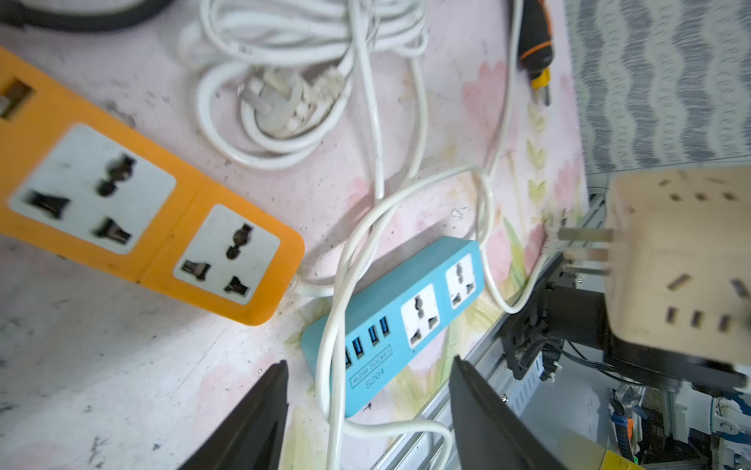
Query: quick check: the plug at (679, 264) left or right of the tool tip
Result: Confirmed: right.
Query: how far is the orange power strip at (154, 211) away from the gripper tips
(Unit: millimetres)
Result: 104 mm from the fingertips.
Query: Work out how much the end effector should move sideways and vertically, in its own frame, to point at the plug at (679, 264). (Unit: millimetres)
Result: It's 108 mm to the right and 36 mm up.
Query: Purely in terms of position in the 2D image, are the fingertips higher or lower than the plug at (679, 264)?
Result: The fingertips are lower in the 2D image.
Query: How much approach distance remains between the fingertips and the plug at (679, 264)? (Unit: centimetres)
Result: Roughly 1.4 cm ahead of the tips.
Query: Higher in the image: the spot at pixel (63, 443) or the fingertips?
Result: The fingertips are higher in the image.
